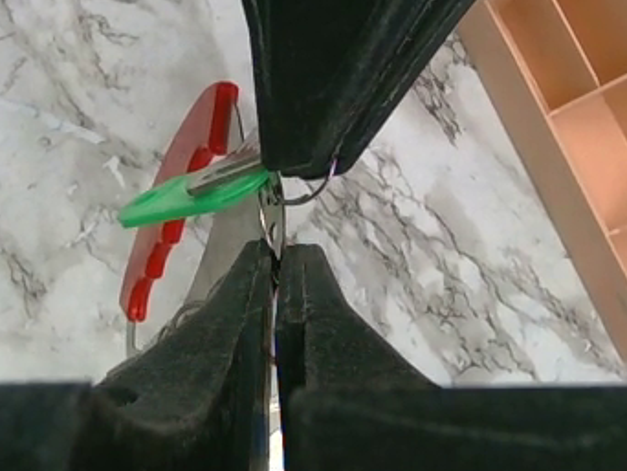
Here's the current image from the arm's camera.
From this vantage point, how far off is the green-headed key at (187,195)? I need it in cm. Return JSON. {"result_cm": 17.1}
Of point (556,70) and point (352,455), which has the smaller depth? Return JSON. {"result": "point (352,455)"}
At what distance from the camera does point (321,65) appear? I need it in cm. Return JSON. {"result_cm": 13.3}
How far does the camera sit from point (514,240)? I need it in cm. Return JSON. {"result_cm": 45.9}
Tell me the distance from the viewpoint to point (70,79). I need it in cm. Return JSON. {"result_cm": 40.1}
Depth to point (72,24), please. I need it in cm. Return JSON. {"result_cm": 40.6}
